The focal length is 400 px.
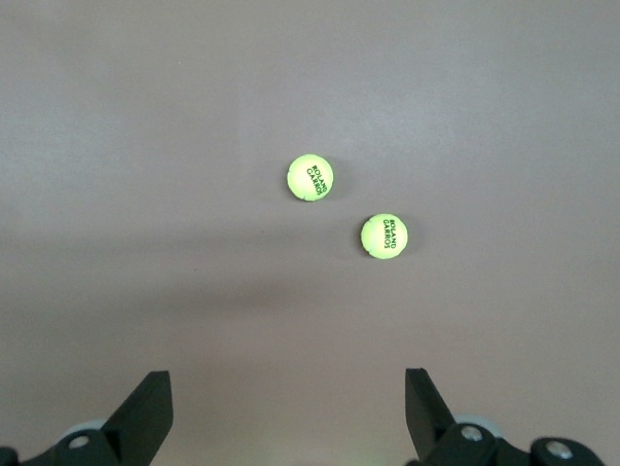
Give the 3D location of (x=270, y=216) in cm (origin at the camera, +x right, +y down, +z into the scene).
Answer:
(-6.3, -2.6, 64.3)

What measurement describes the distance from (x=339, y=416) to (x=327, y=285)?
0.24 metres

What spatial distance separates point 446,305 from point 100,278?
1.908 feet

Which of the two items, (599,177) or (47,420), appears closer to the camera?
(599,177)

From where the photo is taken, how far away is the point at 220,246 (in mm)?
653

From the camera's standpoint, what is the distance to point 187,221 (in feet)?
2.13

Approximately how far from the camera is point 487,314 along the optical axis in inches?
25.84

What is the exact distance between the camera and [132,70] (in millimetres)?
612

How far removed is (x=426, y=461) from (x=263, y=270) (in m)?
0.57

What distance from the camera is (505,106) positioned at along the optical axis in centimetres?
60.1

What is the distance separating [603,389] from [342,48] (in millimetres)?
713

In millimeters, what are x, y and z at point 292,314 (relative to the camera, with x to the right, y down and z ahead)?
(-29, 136, 668)

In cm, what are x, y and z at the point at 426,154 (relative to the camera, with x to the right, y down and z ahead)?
(18.1, -12.2, 61.8)

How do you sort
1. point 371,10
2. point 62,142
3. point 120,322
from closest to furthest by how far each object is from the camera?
point 371,10 < point 62,142 < point 120,322

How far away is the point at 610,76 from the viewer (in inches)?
23.17

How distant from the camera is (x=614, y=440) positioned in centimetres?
68.5

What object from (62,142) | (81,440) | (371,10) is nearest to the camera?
(81,440)

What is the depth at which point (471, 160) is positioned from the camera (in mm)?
617

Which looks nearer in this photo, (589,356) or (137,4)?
(137,4)

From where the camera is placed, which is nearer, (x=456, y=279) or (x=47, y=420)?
(x=456, y=279)

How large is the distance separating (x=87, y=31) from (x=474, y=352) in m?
0.80

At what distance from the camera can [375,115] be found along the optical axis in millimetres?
611

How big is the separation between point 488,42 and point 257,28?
348mm
